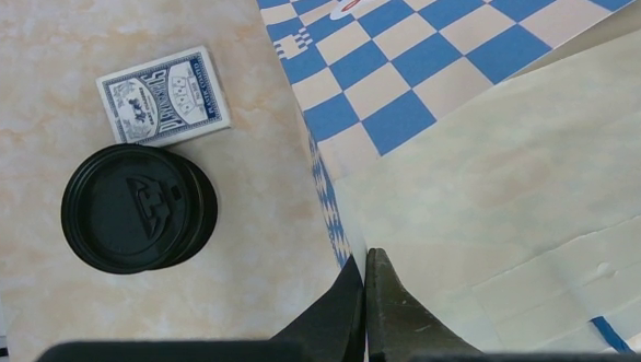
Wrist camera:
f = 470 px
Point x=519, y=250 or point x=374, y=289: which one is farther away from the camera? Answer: point x=519, y=250
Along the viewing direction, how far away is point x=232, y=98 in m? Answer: 0.401
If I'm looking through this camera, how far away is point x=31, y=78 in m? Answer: 0.411
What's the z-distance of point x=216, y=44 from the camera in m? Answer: 0.401
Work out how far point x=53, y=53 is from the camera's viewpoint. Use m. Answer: 0.409
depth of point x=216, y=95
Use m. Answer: 0.383
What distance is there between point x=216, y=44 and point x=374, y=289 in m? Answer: 0.339
